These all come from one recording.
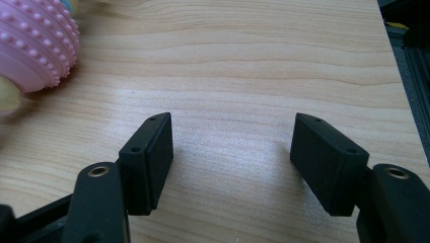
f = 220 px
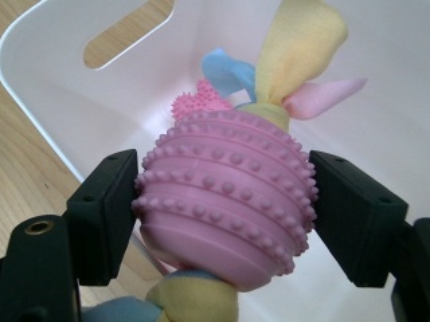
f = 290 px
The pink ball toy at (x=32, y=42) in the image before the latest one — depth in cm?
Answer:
The pink ball toy at (x=32, y=42) in the image before the latest one appears at a camera distance of 9.6 cm.
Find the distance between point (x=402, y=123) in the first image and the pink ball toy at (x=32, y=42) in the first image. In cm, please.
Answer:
The distance from point (x=402, y=123) in the first image to the pink ball toy at (x=32, y=42) in the first image is 18.1 cm.
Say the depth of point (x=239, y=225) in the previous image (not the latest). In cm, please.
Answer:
The estimated depth of point (x=239, y=225) in the previous image (not the latest) from the camera is 9.1 cm.
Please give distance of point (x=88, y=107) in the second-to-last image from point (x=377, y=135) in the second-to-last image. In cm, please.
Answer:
The estimated distance from point (x=377, y=135) in the second-to-last image to point (x=88, y=107) in the second-to-last image is 15.1 cm.
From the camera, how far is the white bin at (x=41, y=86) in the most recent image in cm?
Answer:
The z-distance from the camera to the white bin at (x=41, y=86) in the most recent image is 17.1 cm.
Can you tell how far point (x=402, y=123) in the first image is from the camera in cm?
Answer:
From the lens, point (x=402, y=123) in the first image is about 11.2 cm away.
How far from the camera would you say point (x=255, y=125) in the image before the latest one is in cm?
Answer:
Point (x=255, y=125) in the image before the latest one is at a depth of 11.3 cm.
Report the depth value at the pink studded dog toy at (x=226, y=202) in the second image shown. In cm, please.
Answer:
Along the camera's viewing axis, the pink studded dog toy at (x=226, y=202) in the second image shown is 7.3 cm out.
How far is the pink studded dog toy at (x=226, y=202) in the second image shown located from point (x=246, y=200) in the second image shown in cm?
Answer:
The vector from the pink studded dog toy at (x=226, y=202) in the second image shown to point (x=246, y=200) in the second image shown has a length of 0.5 cm.
